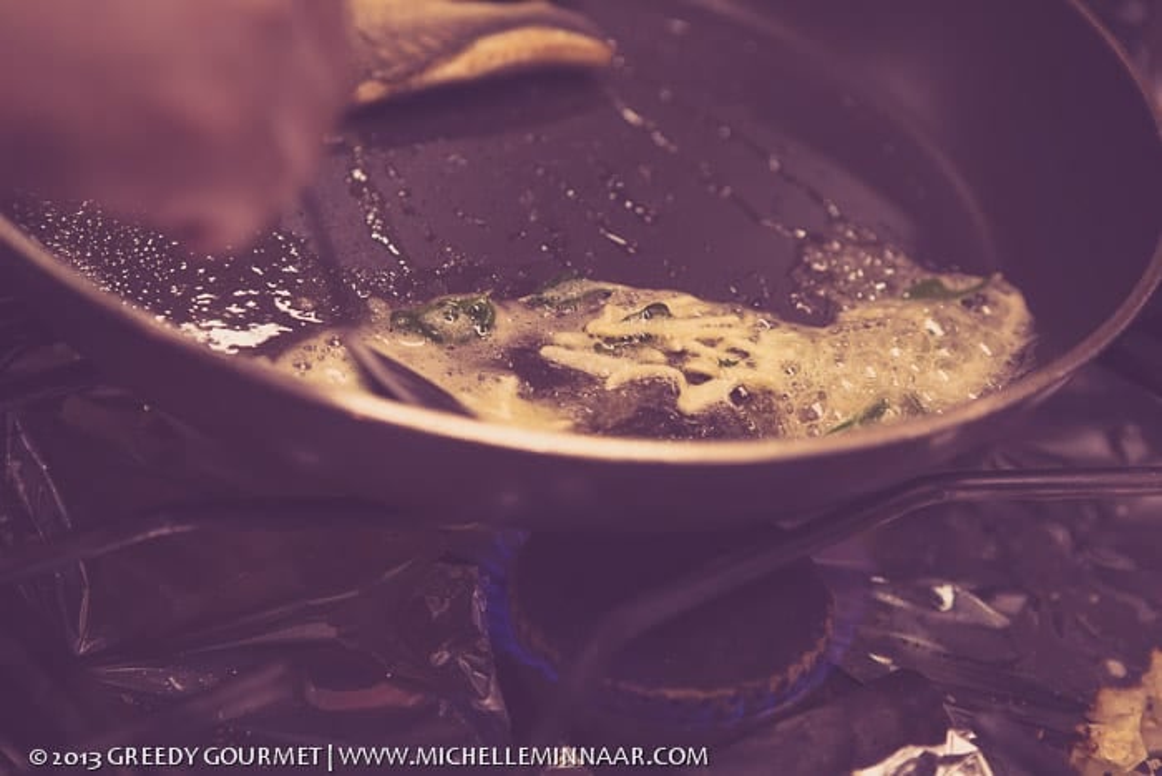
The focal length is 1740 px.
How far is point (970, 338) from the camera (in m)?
0.441
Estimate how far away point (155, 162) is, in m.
0.311
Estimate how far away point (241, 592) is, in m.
0.395
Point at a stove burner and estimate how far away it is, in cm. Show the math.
Position in the image: (681, 652)
Opposite edges: (508, 602), (827, 665)
Span in the image = sqrt((827 - 508)^2 + (665 - 602)^2) = 325 px
Actual span ≈ 7.1 cm
Distance = focal length * actual span / span in the image = 1740 * 7.1 / 325 = 38.0 cm
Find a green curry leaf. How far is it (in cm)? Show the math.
Position in the image: (449, 319)
Opposite edges: (392, 323), (495, 316)
Span in the image = sqrt((495 - 392)^2 + (323 - 316)^2) = 103 px
Actual span ≈ 2.4 cm
Distance = focal length * actual span / span in the image = 1740 * 2.4 / 103 = 40.5 cm
